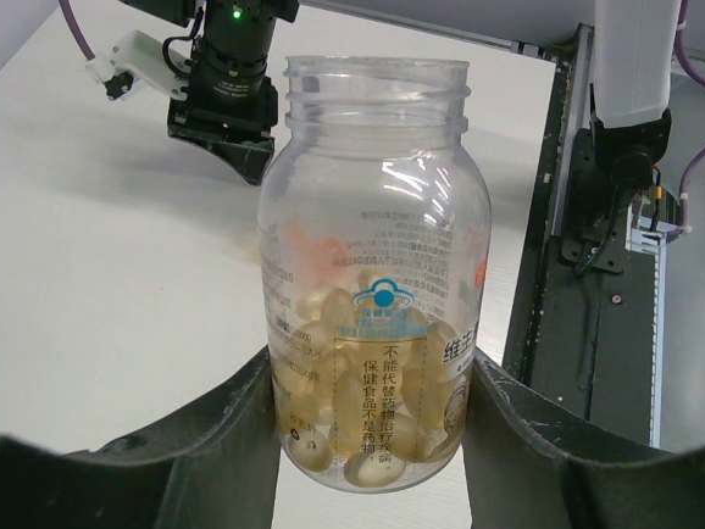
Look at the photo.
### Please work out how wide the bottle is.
4.9 cm

